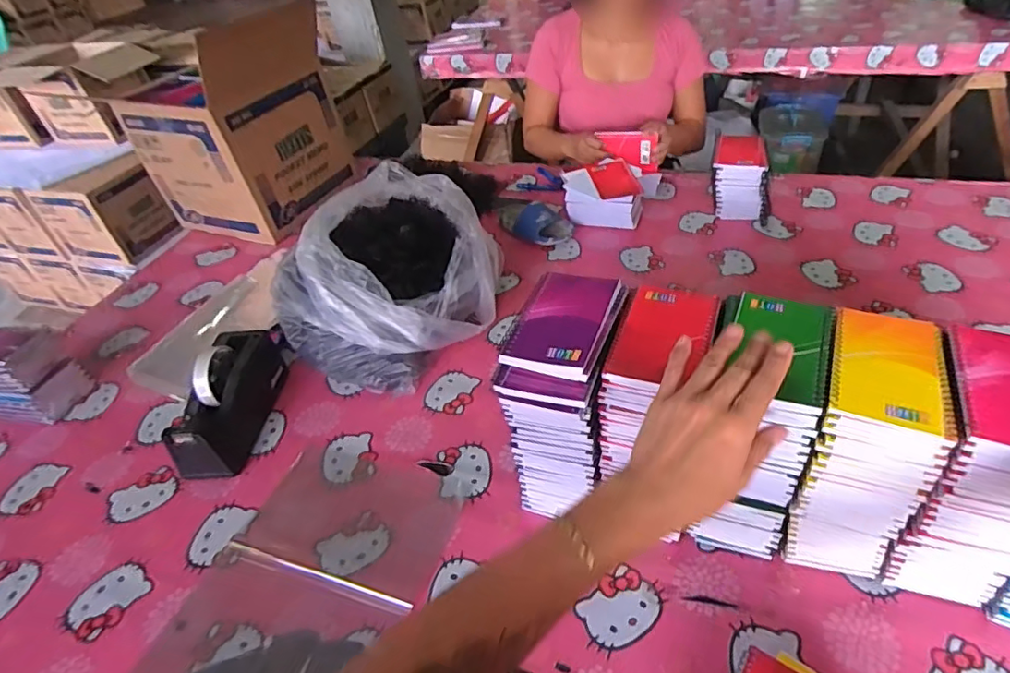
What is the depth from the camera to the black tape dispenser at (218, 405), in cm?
80.2
